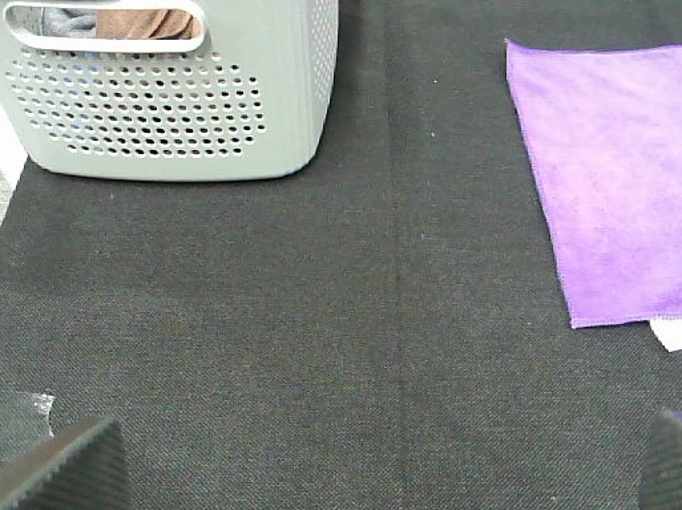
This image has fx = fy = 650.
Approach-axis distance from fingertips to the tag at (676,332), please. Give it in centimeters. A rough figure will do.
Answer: That'd be 27 centimeters.
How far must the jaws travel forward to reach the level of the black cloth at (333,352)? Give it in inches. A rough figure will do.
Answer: About 10 inches, forward only.
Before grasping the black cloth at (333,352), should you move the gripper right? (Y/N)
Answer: N
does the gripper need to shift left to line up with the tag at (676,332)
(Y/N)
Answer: N
